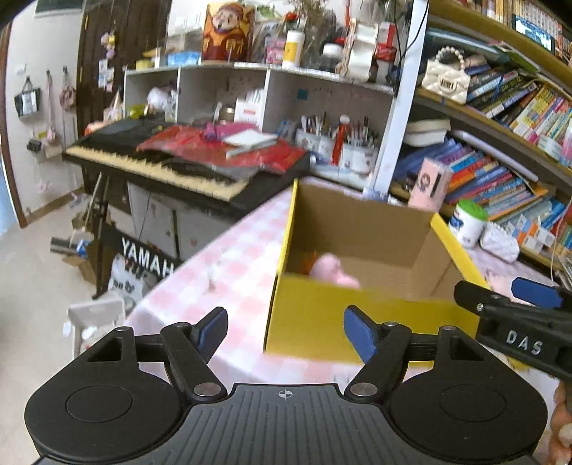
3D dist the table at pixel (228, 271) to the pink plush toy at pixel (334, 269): 151 millimeters
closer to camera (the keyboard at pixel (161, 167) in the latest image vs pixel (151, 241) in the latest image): The keyboard at pixel (161, 167) in the latest image
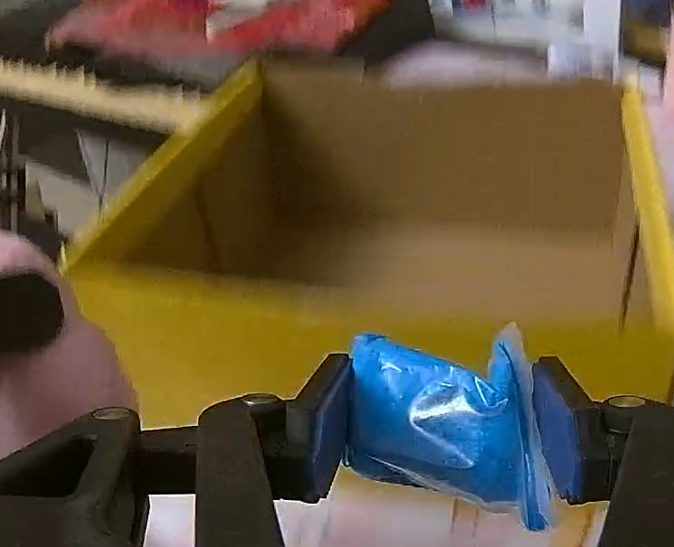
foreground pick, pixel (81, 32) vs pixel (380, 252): Pixel (380, 252)
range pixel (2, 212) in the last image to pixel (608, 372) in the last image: 1424 millimeters
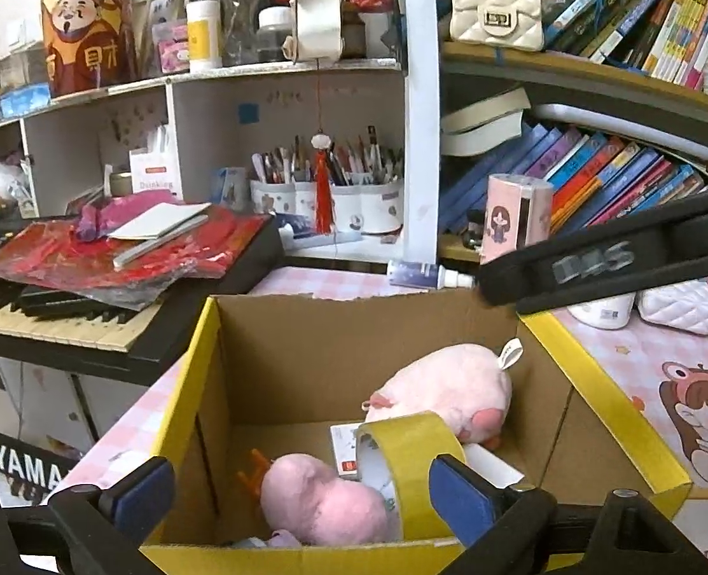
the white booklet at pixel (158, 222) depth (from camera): 663 millimeters
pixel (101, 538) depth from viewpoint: 66 millimeters
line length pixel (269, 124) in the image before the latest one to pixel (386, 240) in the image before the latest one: 110 millimeters
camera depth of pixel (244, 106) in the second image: 402 millimeters
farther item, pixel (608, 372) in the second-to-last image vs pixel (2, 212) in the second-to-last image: Pixel (2, 212) in the second-to-last image
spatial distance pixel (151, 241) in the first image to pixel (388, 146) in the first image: 1225 millimeters
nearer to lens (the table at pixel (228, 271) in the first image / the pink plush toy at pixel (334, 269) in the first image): The pink plush toy
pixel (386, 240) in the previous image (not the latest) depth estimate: 453 millimeters
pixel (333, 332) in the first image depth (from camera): 243 millimeters
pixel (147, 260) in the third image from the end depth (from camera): 954 millimeters
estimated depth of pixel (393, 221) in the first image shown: 402 millimeters
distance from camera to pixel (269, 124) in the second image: 435 millimeters
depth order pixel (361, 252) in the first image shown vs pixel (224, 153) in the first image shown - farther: Pixel (224, 153) in the first image shown
